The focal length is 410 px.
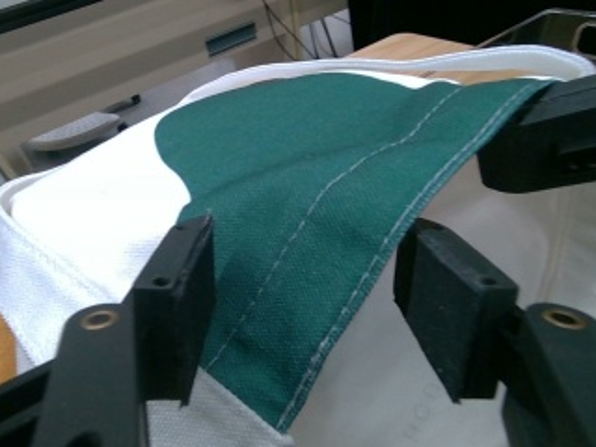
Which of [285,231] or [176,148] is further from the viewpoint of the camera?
[176,148]

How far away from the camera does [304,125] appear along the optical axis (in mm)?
158

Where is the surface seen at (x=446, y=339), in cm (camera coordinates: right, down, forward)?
(2.8, 2.2, 8.0)

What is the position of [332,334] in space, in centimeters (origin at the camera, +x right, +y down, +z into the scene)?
(0.8, 2.6, 9.6)

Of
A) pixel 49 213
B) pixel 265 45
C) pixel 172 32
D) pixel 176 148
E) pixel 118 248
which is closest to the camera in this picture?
pixel 118 248

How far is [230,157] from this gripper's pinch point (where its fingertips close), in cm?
5.0

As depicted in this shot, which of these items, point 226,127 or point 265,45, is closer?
point 226,127

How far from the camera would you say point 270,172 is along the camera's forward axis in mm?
109

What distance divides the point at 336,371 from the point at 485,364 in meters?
0.151

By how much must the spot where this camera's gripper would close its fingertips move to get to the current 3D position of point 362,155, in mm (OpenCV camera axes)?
(18, -27, 5)

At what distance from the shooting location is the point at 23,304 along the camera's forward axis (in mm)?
103

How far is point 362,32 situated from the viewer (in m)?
1.492

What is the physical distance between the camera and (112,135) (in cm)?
178.7

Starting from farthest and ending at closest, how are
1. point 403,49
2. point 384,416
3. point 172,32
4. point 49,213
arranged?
point 172,32, point 403,49, point 384,416, point 49,213

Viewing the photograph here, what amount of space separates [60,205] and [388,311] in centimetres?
17.4

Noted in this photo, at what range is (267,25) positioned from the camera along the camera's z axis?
1556 millimetres

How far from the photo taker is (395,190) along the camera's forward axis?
0.098 metres

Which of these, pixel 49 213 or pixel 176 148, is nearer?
pixel 49 213

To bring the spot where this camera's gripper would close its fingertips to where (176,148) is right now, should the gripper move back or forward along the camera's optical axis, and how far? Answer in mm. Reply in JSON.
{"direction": "forward", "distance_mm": 40}

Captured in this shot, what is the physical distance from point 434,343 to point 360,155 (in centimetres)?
5.7

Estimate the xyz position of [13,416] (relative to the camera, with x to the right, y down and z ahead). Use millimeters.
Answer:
(-43, 29, 57)

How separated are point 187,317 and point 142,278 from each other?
11mm

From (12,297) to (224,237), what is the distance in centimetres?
6.7

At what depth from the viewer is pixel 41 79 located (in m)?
1.194

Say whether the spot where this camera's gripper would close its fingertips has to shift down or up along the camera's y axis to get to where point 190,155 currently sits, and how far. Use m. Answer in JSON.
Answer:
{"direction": "up", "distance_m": 0.033}

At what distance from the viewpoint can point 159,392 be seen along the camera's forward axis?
7.1cm

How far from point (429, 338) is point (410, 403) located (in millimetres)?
163
